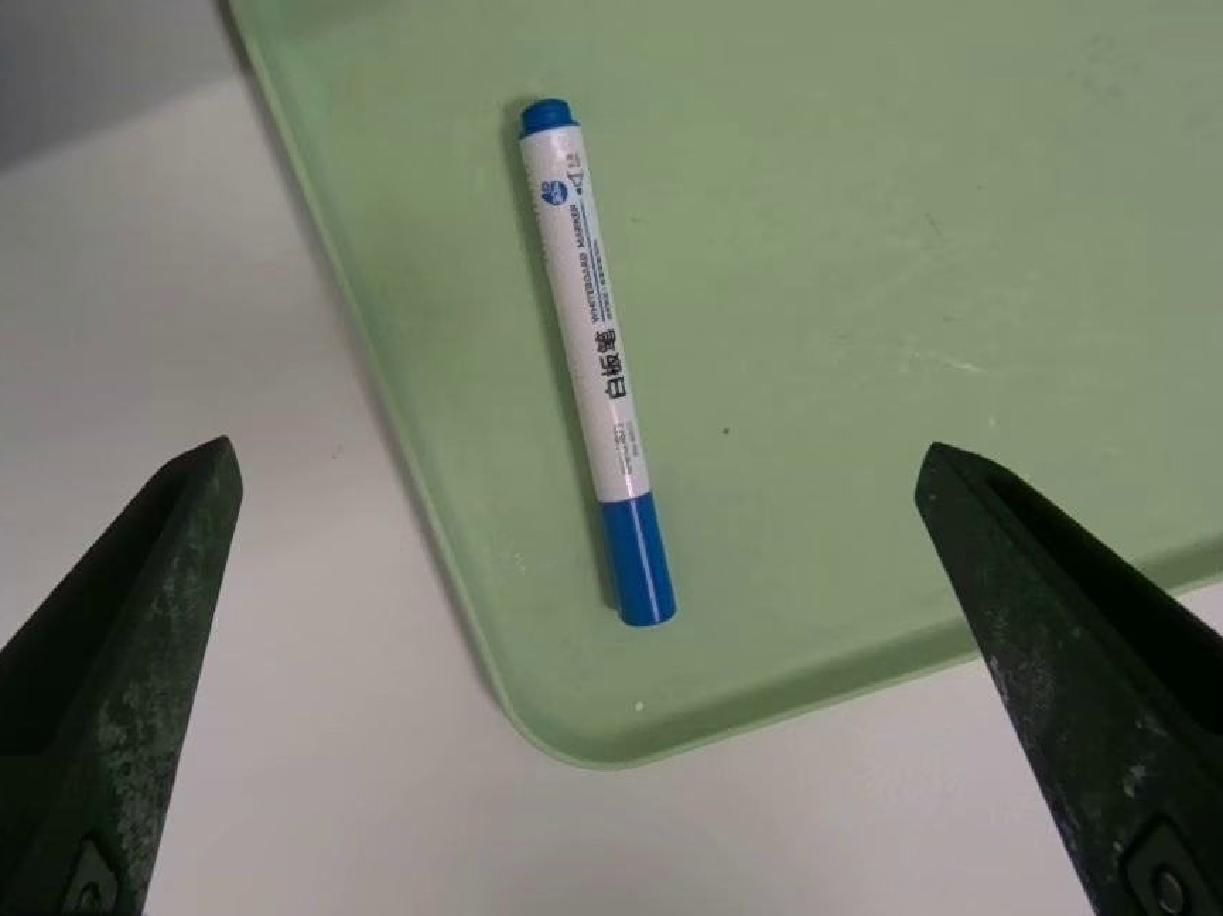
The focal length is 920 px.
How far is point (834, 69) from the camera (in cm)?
24.3
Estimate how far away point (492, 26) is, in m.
0.242
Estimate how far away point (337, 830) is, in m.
0.296
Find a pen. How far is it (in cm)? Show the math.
Location: (600, 356)
Edge pixels: (542, 101), (647, 625)
Apparent size = √((647 − 542)² + (625 − 101)²) = 534 px
Real size ≈ 14.4 cm
Distance from the camera = focal length × real size / apparent size = 920 × 14.4 / 534 = 24.8 cm
